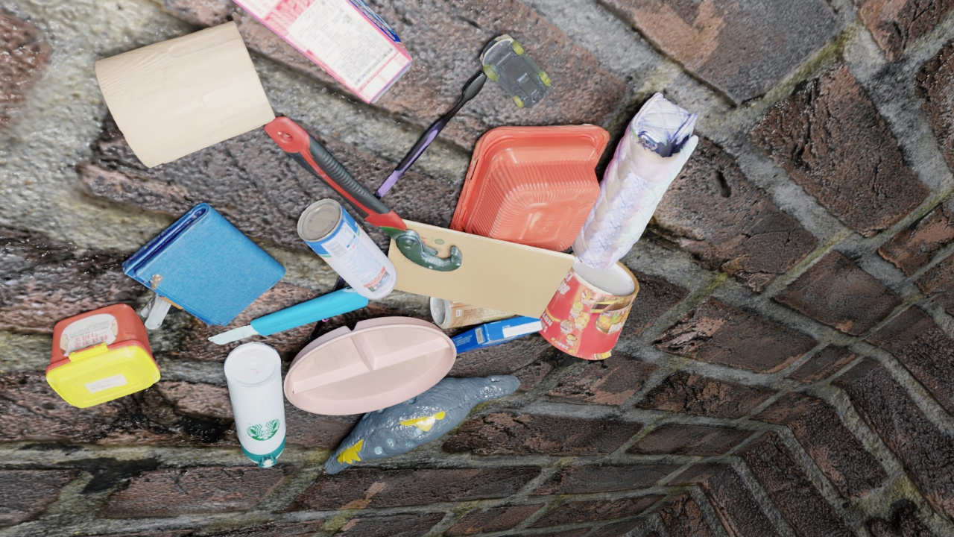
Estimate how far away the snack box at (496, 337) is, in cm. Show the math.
Opposite edges: (453, 342), (541, 323)
Real span: about 13.0 cm
Span in the image = sqrt((541 - 453)^2 + (342 - 323)^2) = 90 px
Focal length: about 680 px
Distance from the camera = focal length * real span / span in the image = 680 * 13.0 / 90 = 98.2 cm
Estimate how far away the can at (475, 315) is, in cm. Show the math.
Opposite edges: (429, 298), (514, 315)
Real span: about 11.7 cm
Span in the image = sqrt((514 - 429)^2 + (315 - 298)^2) = 87 px
Distance from the camera = focal length * real span / span in the image = 680 * 11.7 / 87 = 91.4 cm
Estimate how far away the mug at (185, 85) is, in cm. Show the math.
Opposite edges: (112, 116), (253, 63)
Real span: about 12.0 cm
Span in the image = sqrt((253 - 112)^2 + (116 - 63)^2) = 151 px
Distance from the camera = focal length * real span / span in the image = 680 * 12.0 / 151 = 54.0 cm
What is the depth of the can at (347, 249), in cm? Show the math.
Opposite edges: (306, 207), (391, 291)
Real span: about 13.1 cm
Span in the image = sqrt((391 - 306)^2 + (291 - 207)^2) = 120 px
Distance from the camera = focal length * real span / span in the image = 680 * 13.1 / 120 = 74.2 cm
